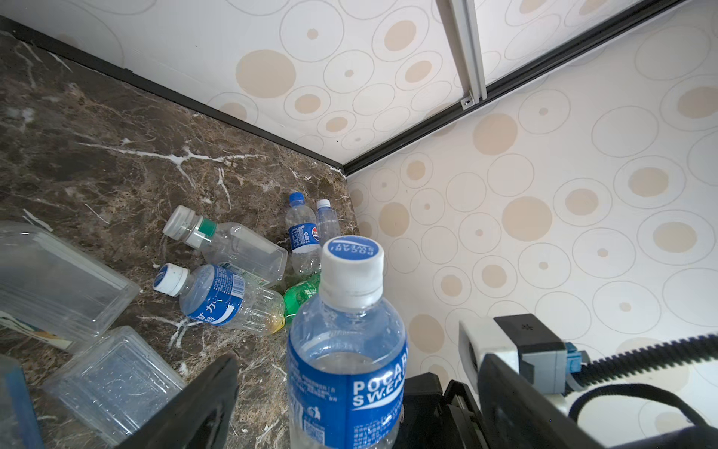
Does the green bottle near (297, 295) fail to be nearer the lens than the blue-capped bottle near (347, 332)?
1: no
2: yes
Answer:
2
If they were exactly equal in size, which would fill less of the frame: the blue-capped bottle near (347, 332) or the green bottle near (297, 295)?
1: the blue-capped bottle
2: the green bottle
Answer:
2
